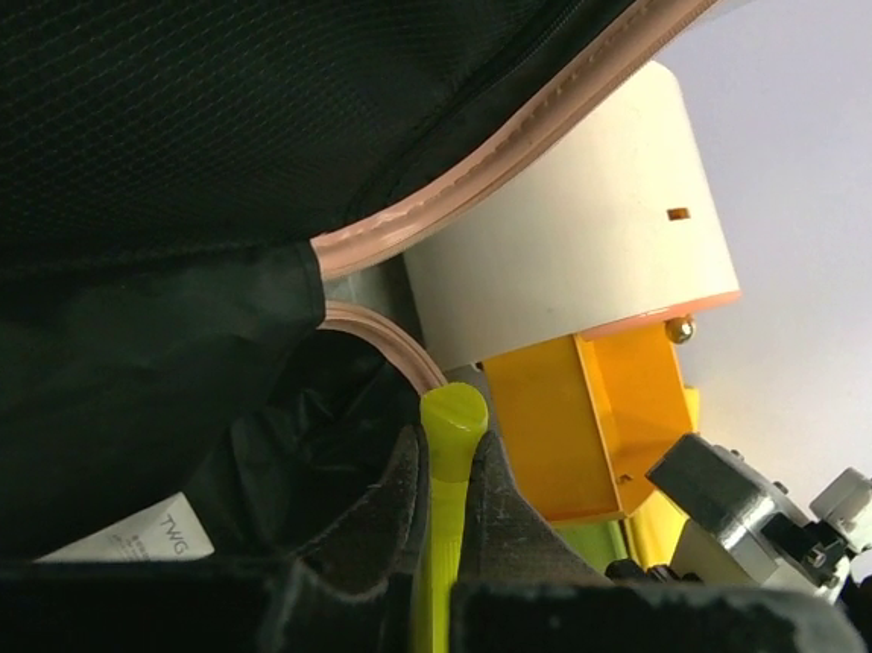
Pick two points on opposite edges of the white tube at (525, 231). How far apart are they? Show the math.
Physical span ≈ 21.8 cm
Edge pixels: (407, 266), (704, 178)
Span in pixels = √((704 - 407)² + (266 - 178)²) = 310 px
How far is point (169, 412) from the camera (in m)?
0.273
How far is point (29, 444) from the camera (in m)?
0.218
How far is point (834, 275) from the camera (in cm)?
73.1
